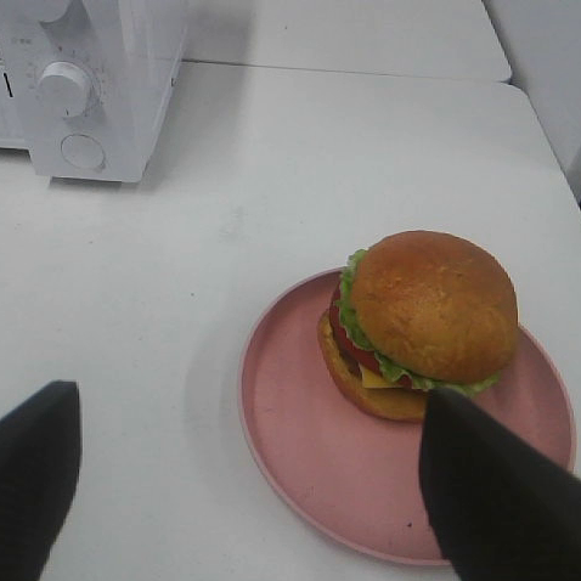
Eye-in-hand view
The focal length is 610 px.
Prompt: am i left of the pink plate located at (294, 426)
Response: yes

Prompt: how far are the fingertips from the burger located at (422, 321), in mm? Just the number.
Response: 235

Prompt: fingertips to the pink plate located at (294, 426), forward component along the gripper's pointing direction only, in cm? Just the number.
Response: 21.7

